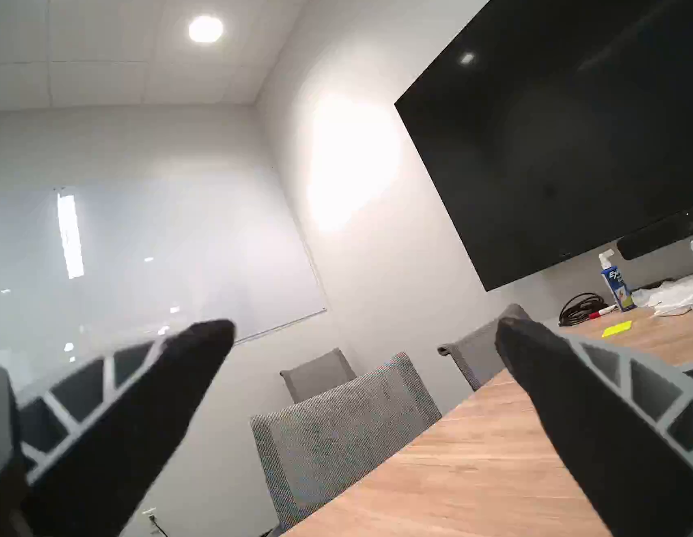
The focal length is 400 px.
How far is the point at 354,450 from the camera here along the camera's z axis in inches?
38.45

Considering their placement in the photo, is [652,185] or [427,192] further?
[427,192]

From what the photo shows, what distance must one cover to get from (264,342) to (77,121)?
1.956m

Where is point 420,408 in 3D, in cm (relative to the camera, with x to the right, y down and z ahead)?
(19.1, 36.7, 103.9)

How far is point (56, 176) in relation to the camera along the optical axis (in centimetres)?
228.3

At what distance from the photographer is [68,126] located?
94.43 inches

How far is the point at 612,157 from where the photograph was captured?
1085 millimetres

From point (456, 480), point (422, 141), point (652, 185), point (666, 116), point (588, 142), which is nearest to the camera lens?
point (456, 480)

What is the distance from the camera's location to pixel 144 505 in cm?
199.8

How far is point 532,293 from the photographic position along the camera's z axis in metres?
1.582

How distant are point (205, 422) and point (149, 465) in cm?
249.8

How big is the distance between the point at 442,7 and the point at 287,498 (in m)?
1.867

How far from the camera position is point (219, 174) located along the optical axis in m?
2.847

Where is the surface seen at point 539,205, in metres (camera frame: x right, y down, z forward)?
(0.681, -0.212, 1.322)

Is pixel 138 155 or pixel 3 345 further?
pixel 138 155

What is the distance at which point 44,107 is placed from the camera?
7.685 ft

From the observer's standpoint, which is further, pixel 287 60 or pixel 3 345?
pixel 287 60

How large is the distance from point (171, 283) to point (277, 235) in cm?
81.3

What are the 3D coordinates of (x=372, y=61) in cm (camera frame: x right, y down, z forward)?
(13.3, -109.6, 196.4)

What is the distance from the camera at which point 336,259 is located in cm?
267.9

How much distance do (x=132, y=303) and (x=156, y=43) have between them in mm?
1603

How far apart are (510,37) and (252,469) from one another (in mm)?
2532

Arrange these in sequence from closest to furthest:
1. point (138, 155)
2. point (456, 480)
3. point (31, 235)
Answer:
point (456, 480) → point (31, 235) → point (138, 155)
